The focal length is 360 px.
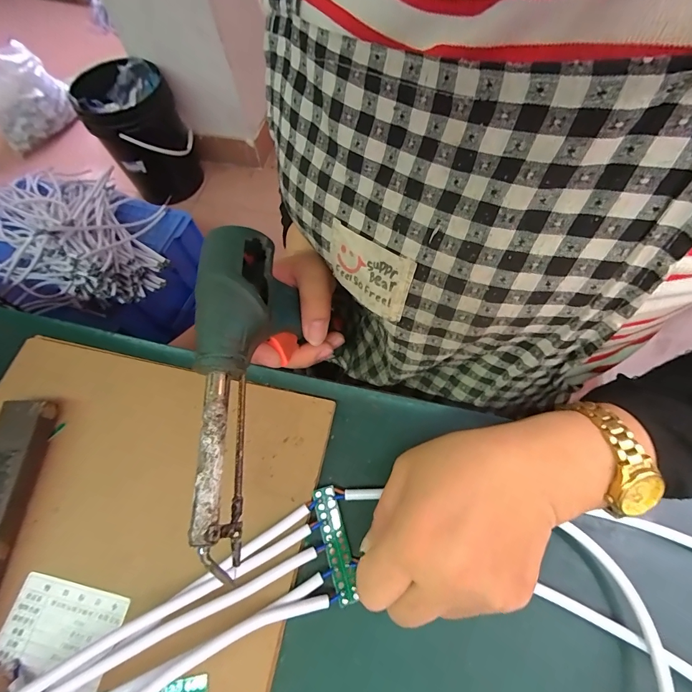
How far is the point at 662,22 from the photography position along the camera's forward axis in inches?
4.20

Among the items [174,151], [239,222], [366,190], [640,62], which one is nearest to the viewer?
[640,62]

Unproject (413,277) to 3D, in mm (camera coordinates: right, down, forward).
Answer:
(34, -35, 181)

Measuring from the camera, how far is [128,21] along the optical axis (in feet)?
3.61

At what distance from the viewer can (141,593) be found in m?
0.21

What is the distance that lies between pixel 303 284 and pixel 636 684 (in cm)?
29.6

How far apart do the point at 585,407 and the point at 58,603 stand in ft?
1.07

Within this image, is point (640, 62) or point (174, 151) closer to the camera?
point (640, 62)

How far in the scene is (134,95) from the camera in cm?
126.0

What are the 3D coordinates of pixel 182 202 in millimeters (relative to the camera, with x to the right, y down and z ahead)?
(-710, -620, 1546)

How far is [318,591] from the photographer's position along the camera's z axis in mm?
205

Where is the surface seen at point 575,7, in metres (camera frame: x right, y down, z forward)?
(0.074, -0.110, 0.116)

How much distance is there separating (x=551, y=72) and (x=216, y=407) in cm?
19.2

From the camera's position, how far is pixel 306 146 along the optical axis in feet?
0.67

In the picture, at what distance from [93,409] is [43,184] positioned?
909 mm

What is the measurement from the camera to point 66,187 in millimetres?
780

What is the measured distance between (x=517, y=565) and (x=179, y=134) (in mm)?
1683

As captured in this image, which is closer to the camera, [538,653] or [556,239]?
[556,239]

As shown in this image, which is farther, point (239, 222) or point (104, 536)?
point (239, 222)

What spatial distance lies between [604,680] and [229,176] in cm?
183.0

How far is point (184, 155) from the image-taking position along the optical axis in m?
1.44

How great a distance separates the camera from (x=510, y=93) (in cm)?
12.9

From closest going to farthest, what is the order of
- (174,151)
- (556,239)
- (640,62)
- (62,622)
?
(640,62) < (556,239) < (62,622) < (174,151)
